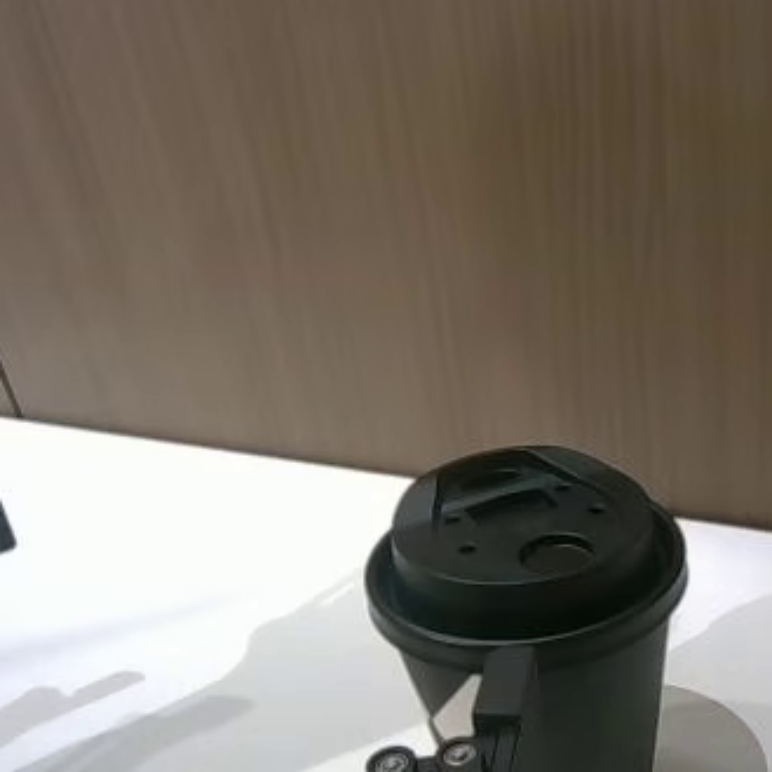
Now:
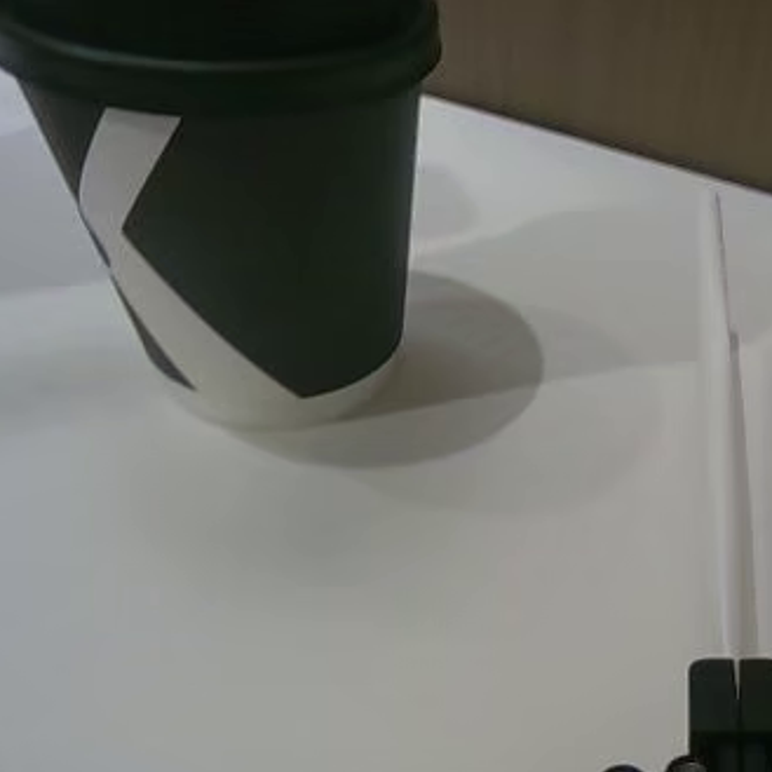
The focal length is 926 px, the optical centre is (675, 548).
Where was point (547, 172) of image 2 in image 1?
[721, 567]
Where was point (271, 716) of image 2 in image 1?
out of view
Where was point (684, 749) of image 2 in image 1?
out of view
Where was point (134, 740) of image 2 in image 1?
out of view
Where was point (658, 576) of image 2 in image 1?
out of view
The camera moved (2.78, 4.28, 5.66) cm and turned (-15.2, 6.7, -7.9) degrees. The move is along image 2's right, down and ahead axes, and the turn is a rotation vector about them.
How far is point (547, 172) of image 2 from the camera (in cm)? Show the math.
Match in image 1: (721, 567)
Lens distortion: small
With the camera's turn undone = (721, 567) rotated by (15.2, -6.7, 7.9) degrees = (626, 316)
Shift in y = 316 − 172 = 144 px
Pixels from centre = 316 − 548 = -232 px
Depth = (focal length × move down − pixels from centre × move ahead) / shift = (926 × 4.28 − (-232) × 5.66) / 144 = (3963.28 − (-1313.12)) / 144 = 5276.4 / 144 = 36.6 cm
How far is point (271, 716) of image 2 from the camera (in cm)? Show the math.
Match in image 1: out of view, so can't triangulate
Depth ≈ 18.6 cm
